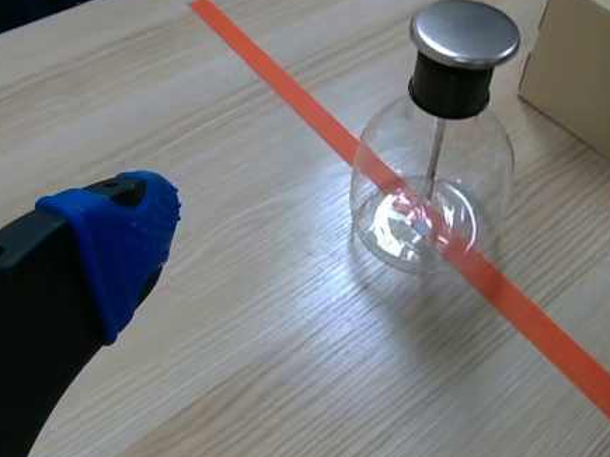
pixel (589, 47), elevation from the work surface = 71 millimeters
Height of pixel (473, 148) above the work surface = 92 millimeters
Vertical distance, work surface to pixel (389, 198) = 61 millimeters
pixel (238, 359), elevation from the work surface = 0 millimeters
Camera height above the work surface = 304 millimeters
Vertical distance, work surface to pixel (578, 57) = 59 millimeters
